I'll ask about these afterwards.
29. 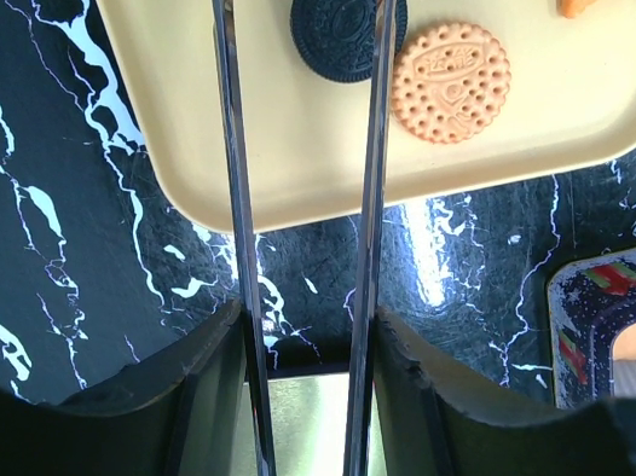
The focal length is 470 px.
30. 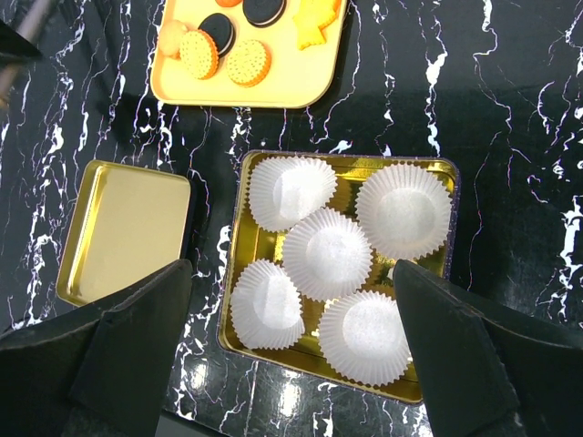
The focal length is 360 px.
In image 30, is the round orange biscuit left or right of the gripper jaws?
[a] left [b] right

[a] left

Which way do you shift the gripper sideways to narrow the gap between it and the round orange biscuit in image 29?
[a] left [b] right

[b] right

